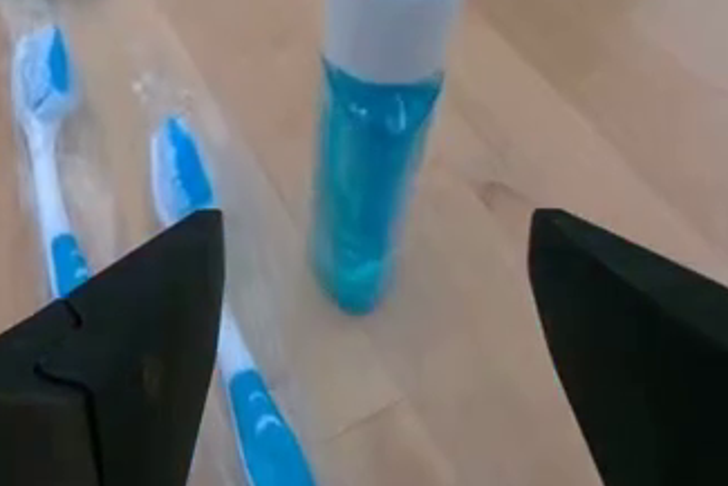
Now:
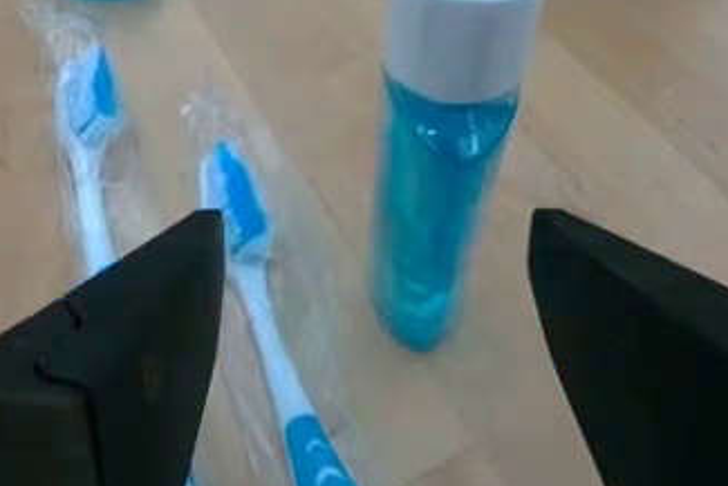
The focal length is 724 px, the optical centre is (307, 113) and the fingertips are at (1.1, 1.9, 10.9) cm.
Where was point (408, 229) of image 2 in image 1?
[344, 200]
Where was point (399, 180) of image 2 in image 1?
[336, 155]
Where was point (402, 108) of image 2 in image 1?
[338, 89]
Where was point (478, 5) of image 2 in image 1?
out of view
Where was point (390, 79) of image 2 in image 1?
[327, 62]
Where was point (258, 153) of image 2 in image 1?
[206, 127]
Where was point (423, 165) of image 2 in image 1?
[356, 141]
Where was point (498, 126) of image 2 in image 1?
[422, 106]
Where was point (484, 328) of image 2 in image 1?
[414, 292]
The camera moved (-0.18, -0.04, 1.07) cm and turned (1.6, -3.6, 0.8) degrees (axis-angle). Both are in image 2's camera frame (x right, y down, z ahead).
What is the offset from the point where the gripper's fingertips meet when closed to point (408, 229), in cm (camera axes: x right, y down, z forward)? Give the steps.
Same point in image 1: (344, 200)
Lens distortion: small
With the camera's turn undone = (344, 200) rotated by (-1.6, 3.6, -0.8) degrees = (391, 220)
Shift in x = 391 − 408 = -17 px
Pixels from centre = 391 − 307 = 84 px
Depth = (focal length × move right − pixels from centre × move ahead) / shift = (724 × (-0.18) − 84 × 1.07) / (-17) = (-130.32 − 89.88) / (-17) = -220.2 / (-17) = 13.0 cm
Right of the camera = (x − centre x) × depth / focal length = (408 − 307) × 13.0 / 724 = 1.8 cm
Down from the camera = (y − centre y) × depth / focal length = (229 − 113) × 13.0 / 724 = 2.1 cm
Offset = (right, down, depth) − fingertips = (1.8, 2.1, 13.0) − (1.1, 1.9, 10.9) = (0.7, 0.2, 2.1) cm
Between the fingers? no
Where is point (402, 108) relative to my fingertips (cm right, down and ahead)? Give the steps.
Same point in image 1: (338, 89)
Lens distortion: small, but the shift is too small to rely on once the turn is undone
Depth by eye ≈ 10.9 cm
Right of the camera = (x − centre x) × depth / focal length = (402 − 307) × 10.9 / 724 = 1.4 cm
Down from the camera = (y − centre y) × depth / focal length = (108 − 113) × 10.9 / 724 = -0.1 cm
Offset = (right, down, depth) − fingertips = (1.4, -0.1, 10.9) − (1.1, 1.9, 10.9) = (0.3, -2.0, 0.0) cm
Between the fingers? no
